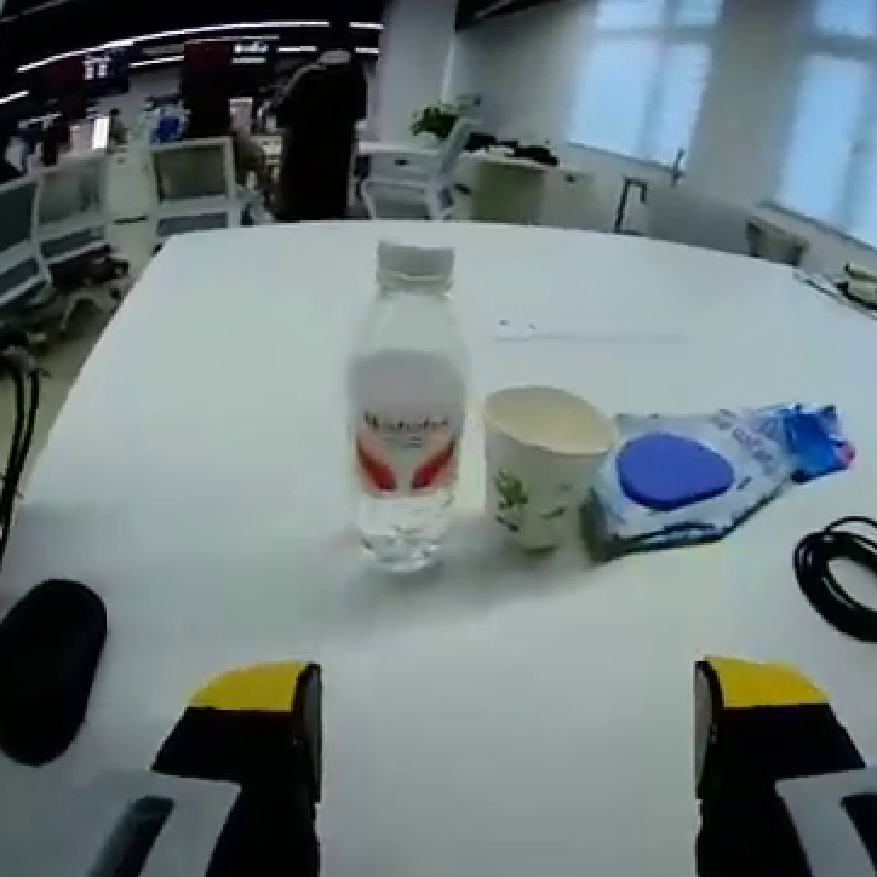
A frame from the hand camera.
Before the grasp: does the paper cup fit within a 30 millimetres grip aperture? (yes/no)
no
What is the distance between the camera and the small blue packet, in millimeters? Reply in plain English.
About 367 millimetres from the camera.
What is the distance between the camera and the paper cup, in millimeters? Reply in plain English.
I'd estimate 277 millimetres.
